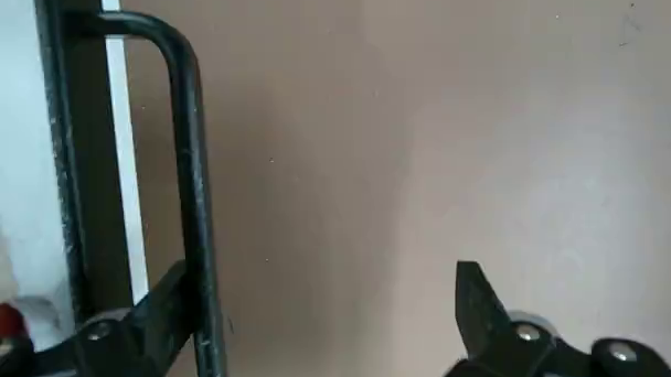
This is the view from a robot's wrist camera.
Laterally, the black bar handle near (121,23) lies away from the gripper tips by 2.3 inches left.
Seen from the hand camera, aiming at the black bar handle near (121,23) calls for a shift up.
